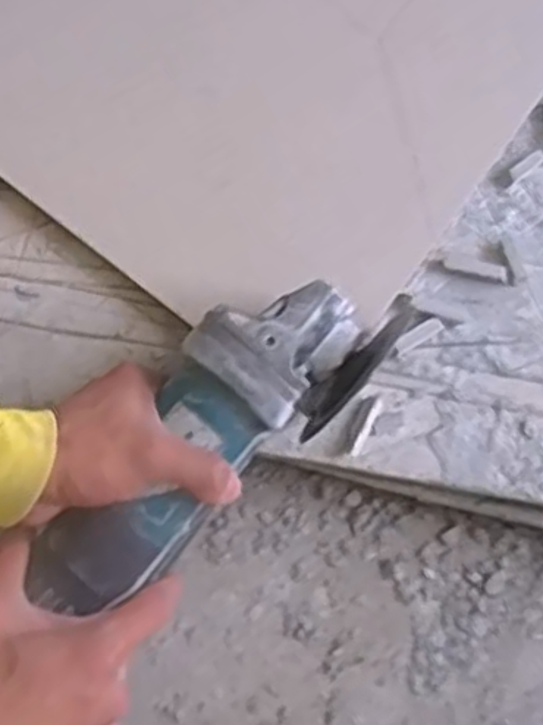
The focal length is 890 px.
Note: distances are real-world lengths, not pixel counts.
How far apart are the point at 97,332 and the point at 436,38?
0.304 metres

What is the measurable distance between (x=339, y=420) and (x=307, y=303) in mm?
98

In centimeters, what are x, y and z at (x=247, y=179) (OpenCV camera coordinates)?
(-1.6, -11.9, 56.6)

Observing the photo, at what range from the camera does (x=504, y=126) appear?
59.3 cm

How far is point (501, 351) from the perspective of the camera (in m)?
0.577

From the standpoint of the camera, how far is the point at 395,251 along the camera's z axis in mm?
575

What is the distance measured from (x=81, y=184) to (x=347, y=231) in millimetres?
174

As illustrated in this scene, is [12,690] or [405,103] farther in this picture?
[405,103]

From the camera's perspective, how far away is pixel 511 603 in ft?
1.978

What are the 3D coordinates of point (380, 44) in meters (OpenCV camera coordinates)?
(0.075, -0.217, 0.586)

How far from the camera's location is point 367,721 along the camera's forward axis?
578 mm

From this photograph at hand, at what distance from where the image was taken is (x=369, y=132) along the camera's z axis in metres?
0.581

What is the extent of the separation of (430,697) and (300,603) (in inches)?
3.69

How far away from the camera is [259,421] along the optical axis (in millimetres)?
480

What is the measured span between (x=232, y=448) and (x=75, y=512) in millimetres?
88

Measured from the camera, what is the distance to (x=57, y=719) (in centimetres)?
43.1

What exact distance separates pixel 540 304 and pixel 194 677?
0.314 meters

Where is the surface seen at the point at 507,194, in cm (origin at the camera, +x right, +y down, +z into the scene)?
(15.7, -11.3, 59.1)

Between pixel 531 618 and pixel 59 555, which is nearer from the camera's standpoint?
pixel 59 555

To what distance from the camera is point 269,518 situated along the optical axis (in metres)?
0.593
